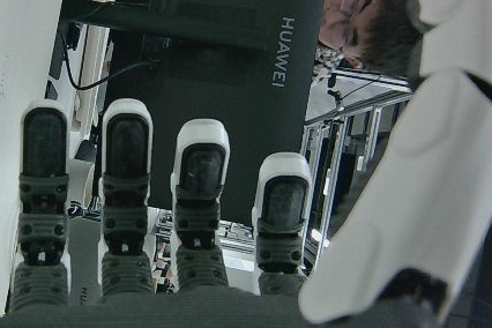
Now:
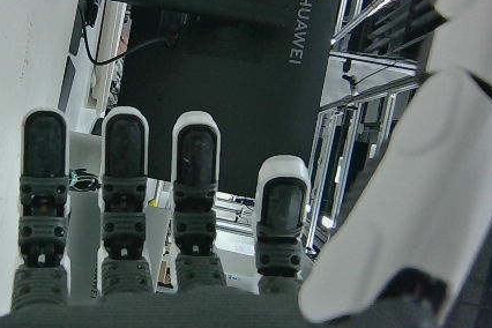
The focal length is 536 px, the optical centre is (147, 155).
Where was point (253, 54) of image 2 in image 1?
[236, 77]
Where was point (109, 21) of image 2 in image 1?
[91, 45]
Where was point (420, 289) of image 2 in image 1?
on the gripper
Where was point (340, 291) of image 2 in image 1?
on the gripper
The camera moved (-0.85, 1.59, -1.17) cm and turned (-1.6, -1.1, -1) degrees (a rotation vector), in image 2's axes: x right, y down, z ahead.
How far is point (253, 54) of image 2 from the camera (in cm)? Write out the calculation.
Same point in image 1: (236, 77)
Lens distortion: small
Corrected for the turn = (236, 77) rotated by (1.6, 1.1, 1) degrees = (249, 63)
Parallax in y = 63 − 54 = 9 px, too small to triangulate
Depth ≈ 79.6 cm
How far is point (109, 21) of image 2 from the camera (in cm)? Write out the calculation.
Same point in image 1: (91, 45)
Lens distortion: small
Corrected for the turn = (91, 45) rotated by (1.6, 1.1, 1) degrees = (103, 29)
Parallax in y = 29 − 21 = 8 px, too small to triangulate
Depth ≈ 102.4 cm
